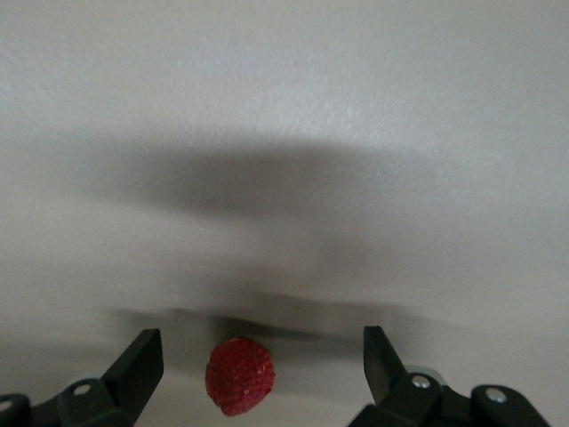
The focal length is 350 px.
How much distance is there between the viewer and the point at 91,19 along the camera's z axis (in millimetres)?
141

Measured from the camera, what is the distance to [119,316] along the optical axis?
0.165 metres

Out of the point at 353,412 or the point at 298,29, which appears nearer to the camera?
the point at 298,29

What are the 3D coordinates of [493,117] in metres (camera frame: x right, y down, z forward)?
(0.086, -0.040, 0.141)

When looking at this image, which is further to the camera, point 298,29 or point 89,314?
point 89,314

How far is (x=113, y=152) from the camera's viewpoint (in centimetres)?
15.0

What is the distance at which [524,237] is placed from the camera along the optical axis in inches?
5.88

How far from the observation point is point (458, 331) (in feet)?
0.520

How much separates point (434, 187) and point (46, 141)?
0.171 metres

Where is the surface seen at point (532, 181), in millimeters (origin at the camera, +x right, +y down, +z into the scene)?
(105, -14, 145)

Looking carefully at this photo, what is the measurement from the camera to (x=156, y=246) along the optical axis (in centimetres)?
15.8

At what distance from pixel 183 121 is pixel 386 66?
0.287 ft

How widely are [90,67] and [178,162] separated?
0.176ft

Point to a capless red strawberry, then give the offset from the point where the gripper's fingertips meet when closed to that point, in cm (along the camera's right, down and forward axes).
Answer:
(239, 375), offset (-1.0, 1.0, -1.4)

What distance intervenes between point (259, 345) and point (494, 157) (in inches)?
5.27

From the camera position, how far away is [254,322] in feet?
0.536

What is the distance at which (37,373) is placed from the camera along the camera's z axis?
0.562ft
